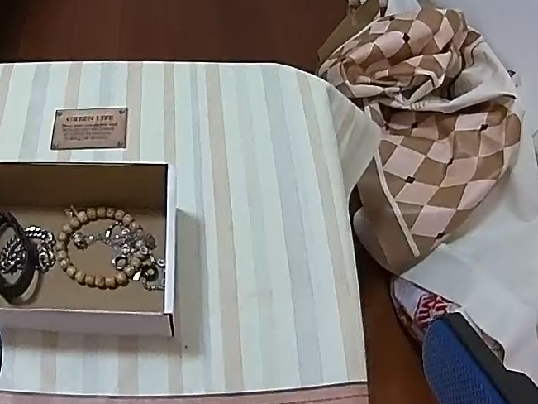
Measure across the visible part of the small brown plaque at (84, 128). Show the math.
Real span: about 7.5 cm
Edges: (53, 130), (127, 127)
Apparent span = sqrt((127 - 53)^2 + (130 - 127)^2) = 74 px
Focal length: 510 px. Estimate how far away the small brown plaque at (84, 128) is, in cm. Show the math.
Distance from the camera = focal length * real span / apparent span = 510 * 7.5 / 74 = 51.7 cm
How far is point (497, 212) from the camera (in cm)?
76.7
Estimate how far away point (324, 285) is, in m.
0.420
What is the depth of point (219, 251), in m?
0.433
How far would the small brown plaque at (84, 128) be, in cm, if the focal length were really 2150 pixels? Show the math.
Distance from the camera = focal length * real span / apparent span = 2150 * 7.5 / 74 = 217.9 cm
